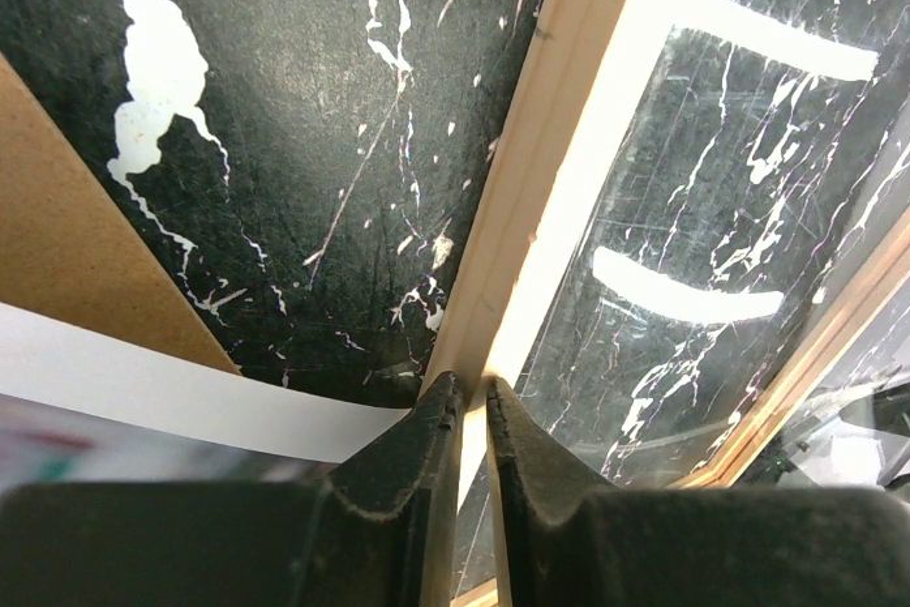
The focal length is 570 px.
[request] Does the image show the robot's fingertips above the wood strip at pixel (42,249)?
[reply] No.
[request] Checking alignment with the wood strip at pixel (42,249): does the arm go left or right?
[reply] Pretty sure it's left.
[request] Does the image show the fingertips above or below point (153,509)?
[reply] In the image, the fingertips are above point (153,509).
